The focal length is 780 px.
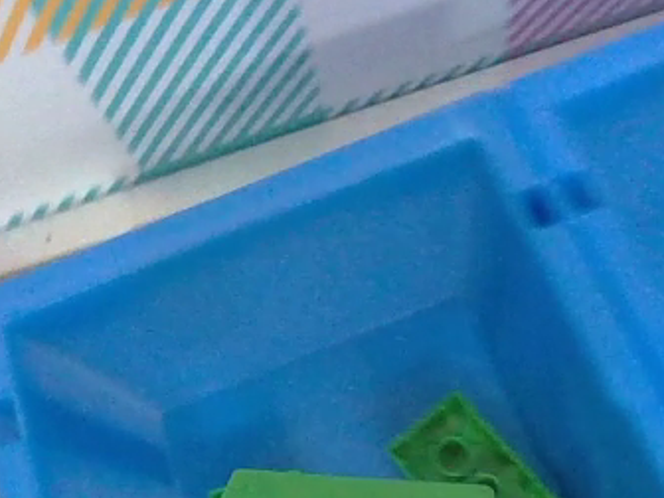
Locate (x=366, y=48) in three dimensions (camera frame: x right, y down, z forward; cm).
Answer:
(1.5, -8.4, 32.8)

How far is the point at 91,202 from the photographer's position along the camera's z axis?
0.360 m

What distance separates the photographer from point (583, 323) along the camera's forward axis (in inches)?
7.03

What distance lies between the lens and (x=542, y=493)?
0.798 ft

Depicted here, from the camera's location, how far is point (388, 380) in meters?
0.288

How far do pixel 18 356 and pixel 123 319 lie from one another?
2.9 centimetres

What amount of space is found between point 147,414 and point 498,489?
12.4 centimetres

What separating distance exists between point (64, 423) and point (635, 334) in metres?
0.147

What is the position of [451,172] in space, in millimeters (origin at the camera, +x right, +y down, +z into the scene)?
(32, -20, 211)

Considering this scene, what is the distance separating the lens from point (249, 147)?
14.28 inches

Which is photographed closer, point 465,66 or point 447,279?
point 447,279

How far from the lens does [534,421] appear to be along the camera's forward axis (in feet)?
0.844

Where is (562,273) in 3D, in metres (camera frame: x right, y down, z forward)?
(0.055, 0.006, 0.184)

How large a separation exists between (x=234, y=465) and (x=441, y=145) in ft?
0.486

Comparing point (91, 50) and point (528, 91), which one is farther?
point (91, 50)

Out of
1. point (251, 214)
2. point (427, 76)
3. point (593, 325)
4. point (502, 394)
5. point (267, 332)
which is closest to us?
point (593, 325)

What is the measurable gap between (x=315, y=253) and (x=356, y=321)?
0.199 ft

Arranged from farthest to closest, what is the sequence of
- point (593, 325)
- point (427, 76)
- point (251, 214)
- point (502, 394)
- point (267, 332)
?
point (427, 76) → point (502, 394) → point (267, 332) → point (251, 214) → point (593, 325)

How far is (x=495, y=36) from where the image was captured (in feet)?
1.135

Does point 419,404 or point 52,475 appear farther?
point 419,404

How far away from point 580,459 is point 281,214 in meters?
0.111

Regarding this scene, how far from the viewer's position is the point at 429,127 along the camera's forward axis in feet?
0.668

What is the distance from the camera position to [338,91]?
1.140ft
